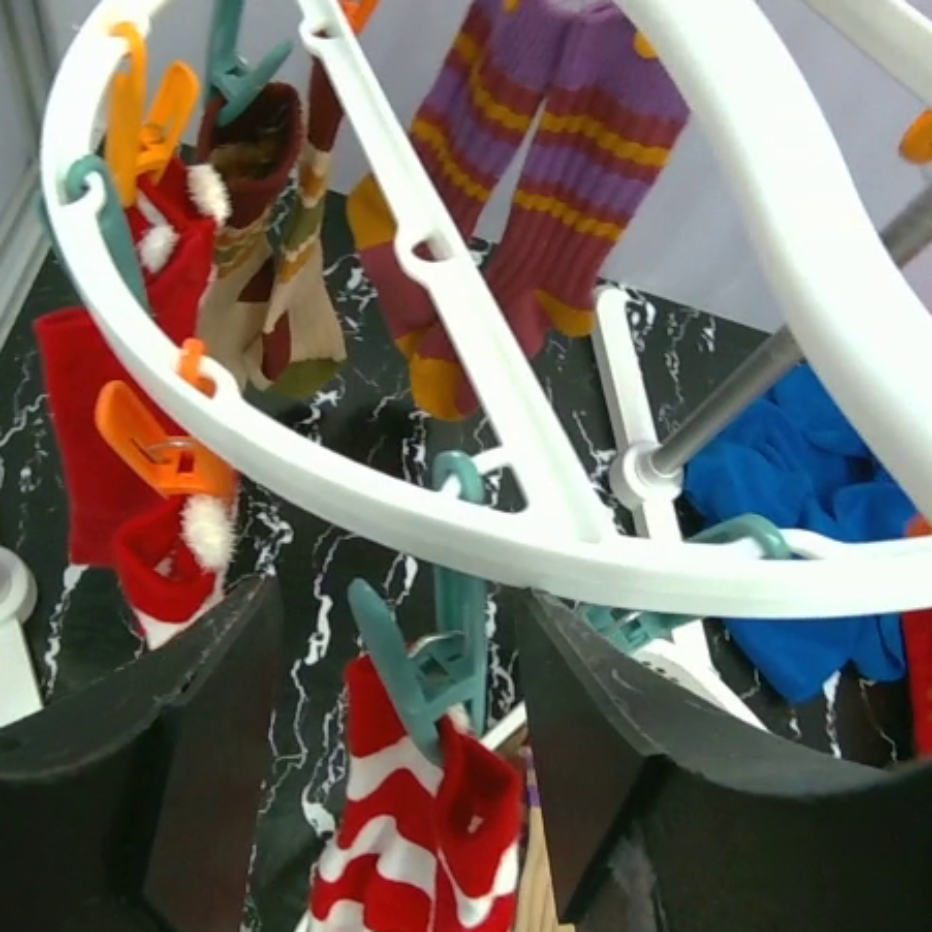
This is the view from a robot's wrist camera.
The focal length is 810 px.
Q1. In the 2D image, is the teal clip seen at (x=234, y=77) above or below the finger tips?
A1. The teal clip seen at (x=234, y=77) appears above the finger tips in the 2D image.

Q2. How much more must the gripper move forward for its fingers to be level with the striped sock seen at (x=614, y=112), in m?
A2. It's 0.293 m.

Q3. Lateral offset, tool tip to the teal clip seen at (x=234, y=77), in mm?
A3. Probably 67 mm to the left.

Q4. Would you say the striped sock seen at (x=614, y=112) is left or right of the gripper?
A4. Pretty sure it's right.

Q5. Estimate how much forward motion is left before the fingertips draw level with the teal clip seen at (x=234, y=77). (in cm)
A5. Still 23.4 cm.

